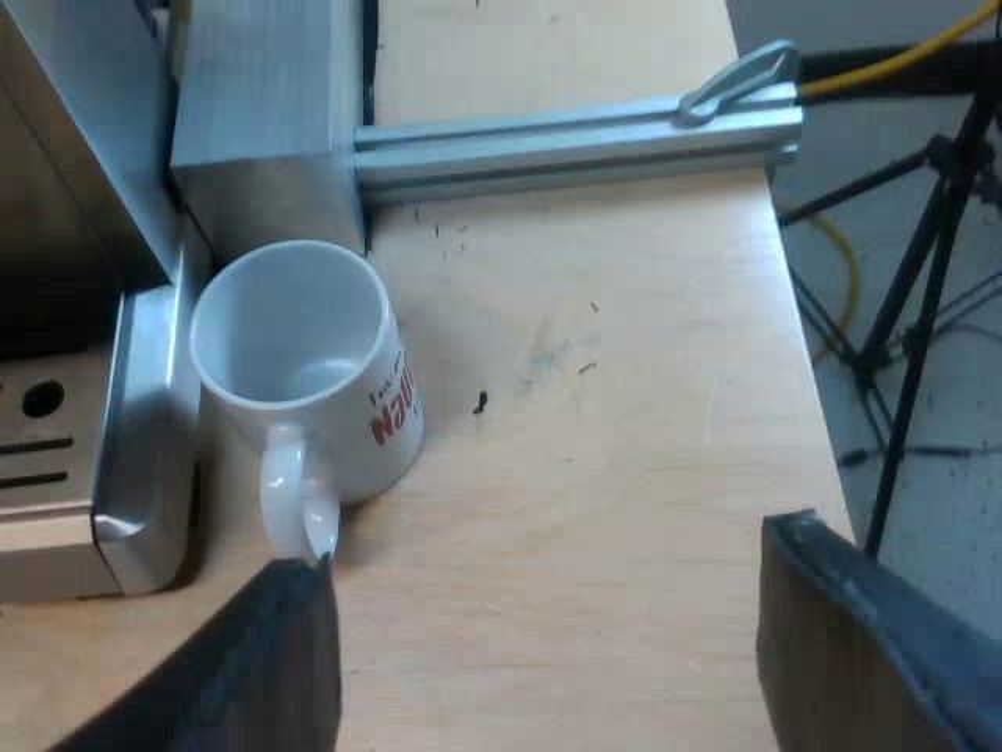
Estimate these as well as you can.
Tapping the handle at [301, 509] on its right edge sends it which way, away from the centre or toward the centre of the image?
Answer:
Away from the centre
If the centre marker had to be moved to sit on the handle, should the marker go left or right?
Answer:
Left
